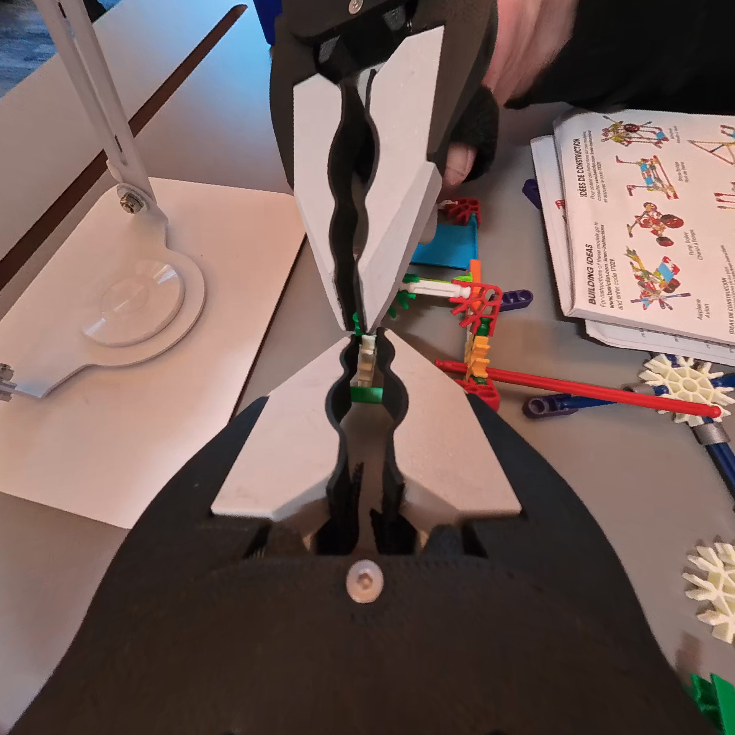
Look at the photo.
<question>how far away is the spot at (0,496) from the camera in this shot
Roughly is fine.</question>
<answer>0.16 m</answer>
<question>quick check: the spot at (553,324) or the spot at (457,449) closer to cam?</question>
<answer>The spot at (457,449)</answer>
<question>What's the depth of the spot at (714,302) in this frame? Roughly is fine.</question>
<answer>0.15 m</answer>
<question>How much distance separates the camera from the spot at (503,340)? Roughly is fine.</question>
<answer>0.18 m</answer>
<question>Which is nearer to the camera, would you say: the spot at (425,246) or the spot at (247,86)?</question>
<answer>The spot at (425,246)</answer>
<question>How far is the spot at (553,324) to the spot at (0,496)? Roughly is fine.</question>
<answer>0.31 m</answer>
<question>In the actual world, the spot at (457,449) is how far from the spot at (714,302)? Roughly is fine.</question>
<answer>0.17 m</answer>
